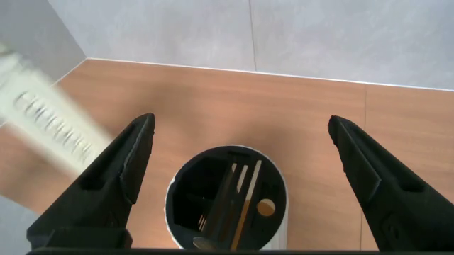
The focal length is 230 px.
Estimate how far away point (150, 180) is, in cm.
54.9
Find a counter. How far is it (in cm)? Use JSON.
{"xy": [305, 106], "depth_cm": 63.8}
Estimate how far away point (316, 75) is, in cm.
64.5
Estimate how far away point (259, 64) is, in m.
0.695
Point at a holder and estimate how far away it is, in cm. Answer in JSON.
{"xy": [170, 207], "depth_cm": 27.7}
